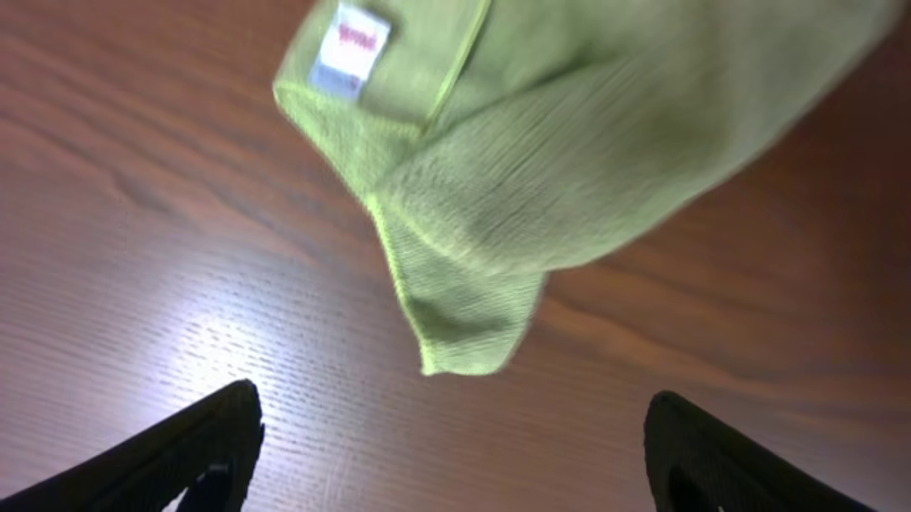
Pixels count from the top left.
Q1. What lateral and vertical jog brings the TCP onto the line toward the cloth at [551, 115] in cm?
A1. 4.3 centimetres to the right; 4.2 centimetres up.

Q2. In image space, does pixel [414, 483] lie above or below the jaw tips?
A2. Below.

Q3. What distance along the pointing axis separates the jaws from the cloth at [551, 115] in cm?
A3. ~13.9 centimetres.

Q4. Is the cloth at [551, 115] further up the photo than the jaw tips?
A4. Yes.

